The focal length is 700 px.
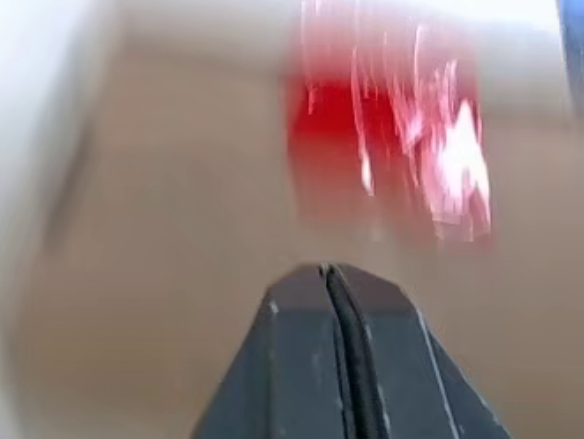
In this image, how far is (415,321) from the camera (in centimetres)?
7.3

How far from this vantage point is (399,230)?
185 mm

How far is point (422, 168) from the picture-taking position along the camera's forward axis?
19.9cm

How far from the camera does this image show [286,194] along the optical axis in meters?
0.183

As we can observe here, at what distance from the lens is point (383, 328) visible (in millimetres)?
71

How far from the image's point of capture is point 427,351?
0.070 m

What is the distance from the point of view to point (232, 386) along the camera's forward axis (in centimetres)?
6.8

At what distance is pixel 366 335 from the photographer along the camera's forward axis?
7.1 centimetres
